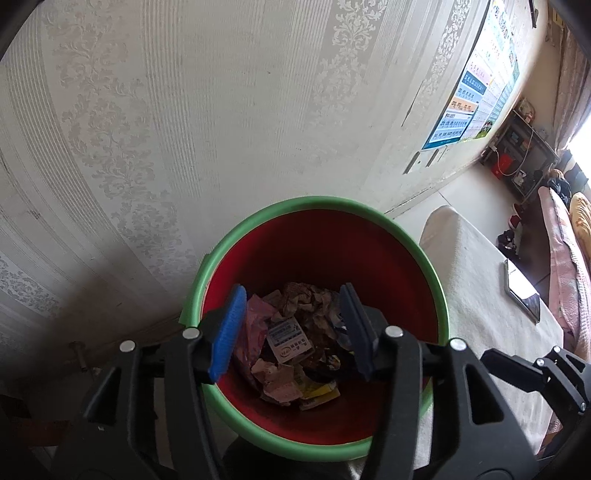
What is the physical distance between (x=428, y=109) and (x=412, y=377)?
539 millimetres

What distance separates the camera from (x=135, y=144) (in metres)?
0.159

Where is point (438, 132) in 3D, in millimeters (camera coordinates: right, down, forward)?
(424, -294, 521)

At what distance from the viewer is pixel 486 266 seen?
267 mm

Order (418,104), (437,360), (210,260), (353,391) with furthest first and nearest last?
1. (418,104)
2. (353,391)
3. (210,260)
4. (437,360)

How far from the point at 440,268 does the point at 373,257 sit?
0.113 metres

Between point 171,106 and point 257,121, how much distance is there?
9.7 centimetres

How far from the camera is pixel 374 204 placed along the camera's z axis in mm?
659

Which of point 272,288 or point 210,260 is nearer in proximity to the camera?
point 210,260

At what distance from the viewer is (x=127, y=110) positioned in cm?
13.1

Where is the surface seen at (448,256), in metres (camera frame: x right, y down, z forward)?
(0.225, 0.035, 0.276)

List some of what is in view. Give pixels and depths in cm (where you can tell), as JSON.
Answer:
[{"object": "phone", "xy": [521, 292]}, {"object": "patterned wall", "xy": [185, 111], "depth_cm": 16.8}]

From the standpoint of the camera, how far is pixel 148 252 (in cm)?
27.3

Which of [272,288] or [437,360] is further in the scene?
[272,288]

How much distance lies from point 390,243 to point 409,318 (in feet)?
0.302

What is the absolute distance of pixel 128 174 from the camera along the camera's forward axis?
0.176 metres

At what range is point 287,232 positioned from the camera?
0.250 m

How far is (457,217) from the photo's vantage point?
0.324 meters
